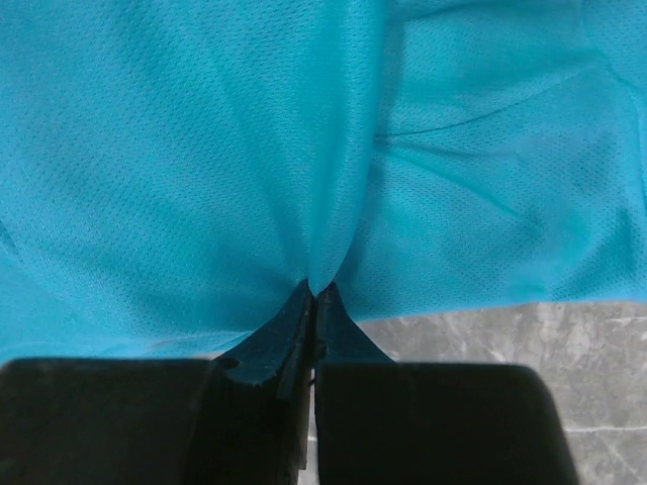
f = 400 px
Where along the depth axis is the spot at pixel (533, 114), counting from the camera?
120 millimetres

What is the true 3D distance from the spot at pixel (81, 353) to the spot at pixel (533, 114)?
179 millimetres

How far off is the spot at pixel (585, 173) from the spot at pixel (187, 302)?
138 millimetres

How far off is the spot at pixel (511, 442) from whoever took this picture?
30 millimetres

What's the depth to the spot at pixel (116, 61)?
106 millimetres

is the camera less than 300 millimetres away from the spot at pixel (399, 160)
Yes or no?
yes

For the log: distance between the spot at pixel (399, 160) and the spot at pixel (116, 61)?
85 millimetres

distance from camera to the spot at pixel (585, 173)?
127 millimetres

